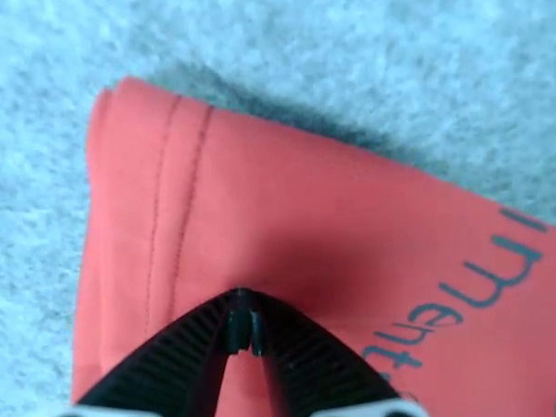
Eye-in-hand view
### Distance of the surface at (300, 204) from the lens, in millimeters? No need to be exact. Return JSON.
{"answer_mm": 118}

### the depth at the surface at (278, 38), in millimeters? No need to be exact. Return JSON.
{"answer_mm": 106}

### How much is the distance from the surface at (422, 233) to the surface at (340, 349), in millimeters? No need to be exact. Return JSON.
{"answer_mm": 44}

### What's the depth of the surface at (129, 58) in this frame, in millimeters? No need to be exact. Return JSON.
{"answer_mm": 111}

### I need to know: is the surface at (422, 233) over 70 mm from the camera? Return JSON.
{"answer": true}

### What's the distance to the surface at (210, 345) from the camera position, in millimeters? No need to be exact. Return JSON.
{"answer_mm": 98}

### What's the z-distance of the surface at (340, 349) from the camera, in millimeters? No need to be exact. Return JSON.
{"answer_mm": 97}

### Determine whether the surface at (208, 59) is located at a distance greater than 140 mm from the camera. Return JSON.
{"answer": false}

